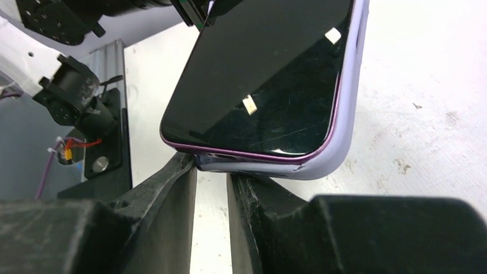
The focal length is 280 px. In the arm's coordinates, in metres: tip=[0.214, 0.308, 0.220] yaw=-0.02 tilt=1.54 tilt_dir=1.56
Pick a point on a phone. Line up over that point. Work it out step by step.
Phone: pixel (259, 115)
Spot straight below the gripper: (211, 155)
Offset right in the picture: about 0.033 m
Offset up in the picture: about -0.021 m, after correcting for the viewing angle (in raw pixels, the point is above the landing spot)
Picture right, in the arm's axes = (cos(yaw), sin(yaw)) = (cos(-0.02), sin(-0.02)) = (1.000, -0.020)
Picture up, in the arm's axes = (-sin(yaw), cos(yaw)) = (0.020, 1.000)
Move = offset right * picture right + offset up * picture up = 0.033 * (1.000, -0.020) + (-0.021) * (0.020, 1.000) = (0.033, -0.022) m
Target = tip + move = (0.214, 0.308) + (0.033, -0.022) = (0.247, 0.286) m
Length of the move = sqrt(0.033^2 + (-0.022)^2) = 0.040 m
Lined up before the move (within 0.02 m)? 0.040 >= 0.02, so no
